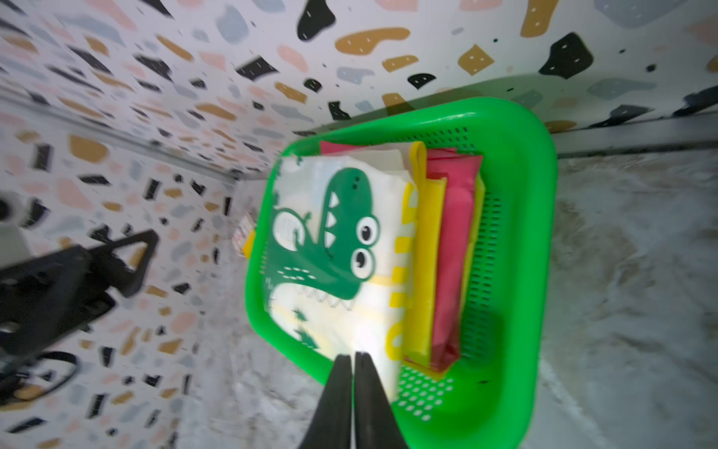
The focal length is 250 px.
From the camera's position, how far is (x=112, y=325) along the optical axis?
618 mm

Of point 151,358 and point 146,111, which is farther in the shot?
point 151,358

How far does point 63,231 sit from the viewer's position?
54.8cm

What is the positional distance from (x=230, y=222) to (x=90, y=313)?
50.0cm

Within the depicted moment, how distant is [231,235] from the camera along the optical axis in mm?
695

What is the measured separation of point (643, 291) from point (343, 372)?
0.837ft

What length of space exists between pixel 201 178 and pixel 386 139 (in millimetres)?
662

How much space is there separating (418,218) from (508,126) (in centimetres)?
10.1

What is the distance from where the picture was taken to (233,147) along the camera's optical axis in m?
0.544

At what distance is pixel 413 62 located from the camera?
22.7 cm

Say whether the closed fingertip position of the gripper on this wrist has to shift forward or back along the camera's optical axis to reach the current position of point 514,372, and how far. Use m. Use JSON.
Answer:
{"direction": "forward", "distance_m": 0.067}

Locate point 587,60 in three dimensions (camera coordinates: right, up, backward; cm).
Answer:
(17.5, 11.3, -18.8)

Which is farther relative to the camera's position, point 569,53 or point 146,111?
point 146,111

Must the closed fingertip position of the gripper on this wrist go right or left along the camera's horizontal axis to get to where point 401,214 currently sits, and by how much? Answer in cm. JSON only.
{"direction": "right", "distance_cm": 3.7}

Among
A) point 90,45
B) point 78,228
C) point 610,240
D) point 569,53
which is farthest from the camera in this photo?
point 78,228

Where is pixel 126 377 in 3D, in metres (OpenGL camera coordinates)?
(-0.583, -0.369, -0.644)

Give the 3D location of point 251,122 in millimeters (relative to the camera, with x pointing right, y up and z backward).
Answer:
(-169, 154, -414)

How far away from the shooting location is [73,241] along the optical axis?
0.559 metres

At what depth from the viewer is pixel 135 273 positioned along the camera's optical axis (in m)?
0.279

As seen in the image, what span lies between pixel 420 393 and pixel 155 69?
18.03 inches

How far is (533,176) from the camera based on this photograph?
0.581 ft

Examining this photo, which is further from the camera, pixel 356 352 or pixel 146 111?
pixel 146 111

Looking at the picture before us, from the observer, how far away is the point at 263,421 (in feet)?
1.499

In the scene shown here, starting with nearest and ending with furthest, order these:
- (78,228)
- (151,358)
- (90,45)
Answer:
(90,45)
(78,228)
(151,358)

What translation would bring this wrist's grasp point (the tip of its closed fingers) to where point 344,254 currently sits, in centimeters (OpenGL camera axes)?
(-0.9, 2.4, -13.5)

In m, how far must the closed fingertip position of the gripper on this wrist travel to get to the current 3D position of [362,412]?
0.030
